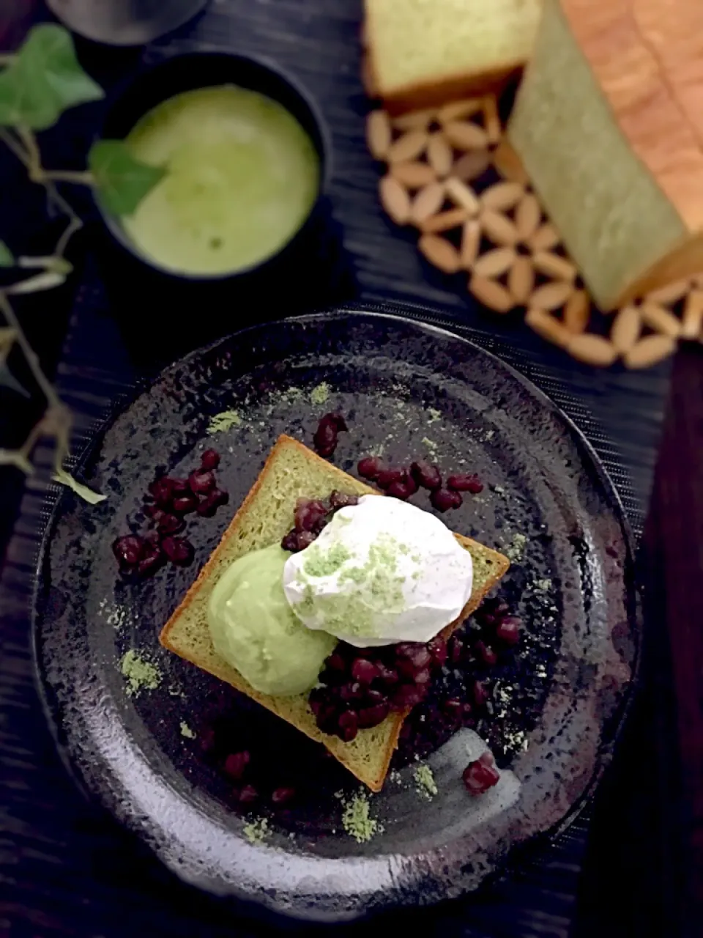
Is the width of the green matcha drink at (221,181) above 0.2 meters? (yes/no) no
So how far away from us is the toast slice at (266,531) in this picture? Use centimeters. The camera is 57.6 centimeters from the toast slice at (266,531).
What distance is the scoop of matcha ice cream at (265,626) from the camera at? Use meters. Close to 0.539 meters.
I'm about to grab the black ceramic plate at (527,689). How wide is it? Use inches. 9.2 inches or so.
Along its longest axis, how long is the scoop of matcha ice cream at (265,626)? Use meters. Probably 0.052 meters.
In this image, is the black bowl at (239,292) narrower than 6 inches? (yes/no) yes
